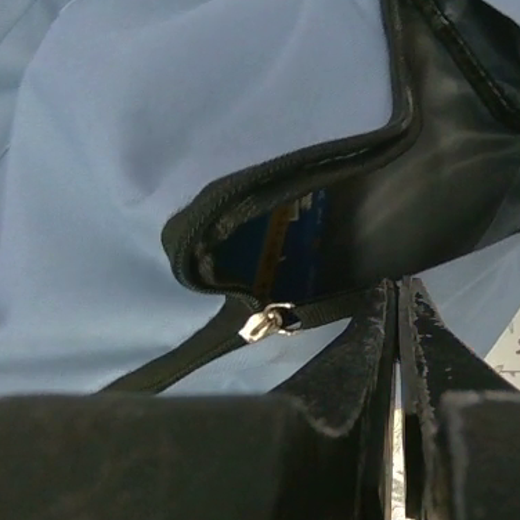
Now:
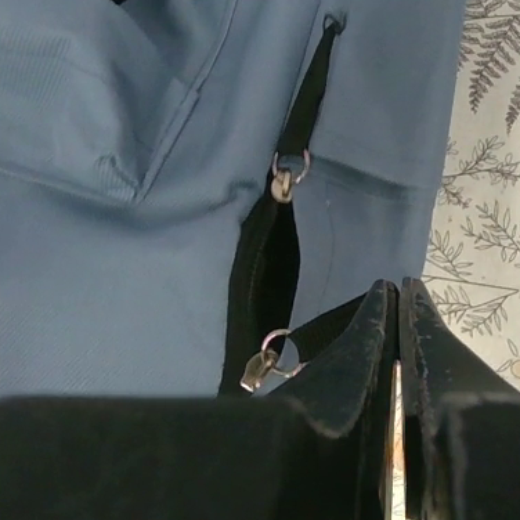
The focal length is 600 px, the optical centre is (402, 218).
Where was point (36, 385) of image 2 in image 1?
[112, 290]
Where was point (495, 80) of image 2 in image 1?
hidden
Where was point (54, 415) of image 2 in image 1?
on the gripper
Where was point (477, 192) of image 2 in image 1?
hidden
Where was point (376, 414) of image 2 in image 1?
on the gripper
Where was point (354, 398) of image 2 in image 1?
on the gripper
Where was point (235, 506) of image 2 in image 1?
on the gripper
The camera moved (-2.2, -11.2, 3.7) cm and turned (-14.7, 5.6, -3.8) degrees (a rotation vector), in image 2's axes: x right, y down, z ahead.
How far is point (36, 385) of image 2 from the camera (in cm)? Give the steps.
Same point in image 1: (112, 290)
Lens distortion: small
Corrected for the turn = (112, 290) rotated by (14.7, -5.6, 3.8) degrees = (34, 112)
Shift in y = 112 - 385 = -273 px
Pixels from centre = 112 - 218 = -106 px
Depth = (focal length * move down - pixels from centre * move ahead) / shift = (600 * (-11.2) - (-106) * 3.7) / (-273) = (-6720 - (-392.2)) / (-273) = -6327.8 / (-273) = 23.2 cm
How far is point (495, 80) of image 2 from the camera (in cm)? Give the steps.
Same point in image 1: hidden, so can't triangulate
Depth: about 27.0 cm
